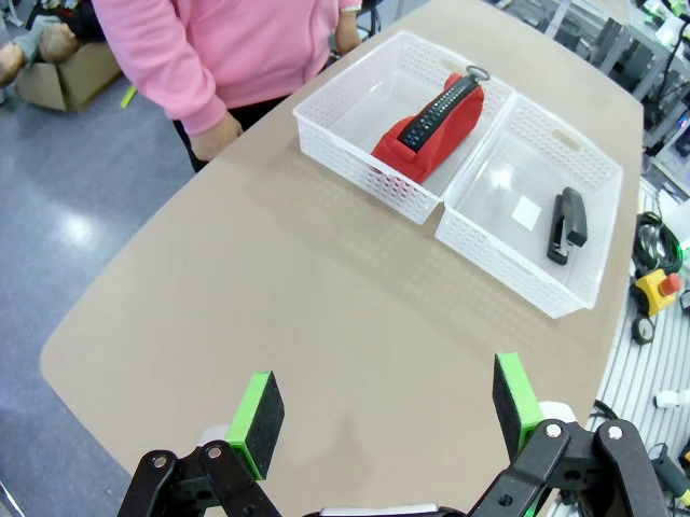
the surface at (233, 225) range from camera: 46 cm
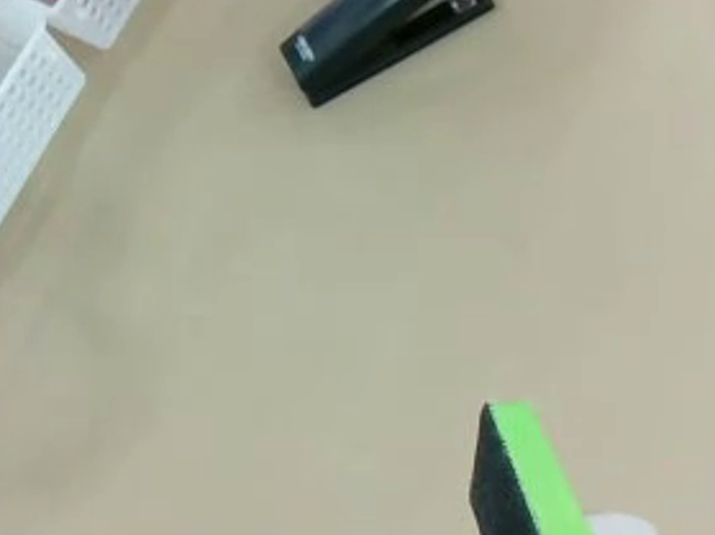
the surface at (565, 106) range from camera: 49 cm
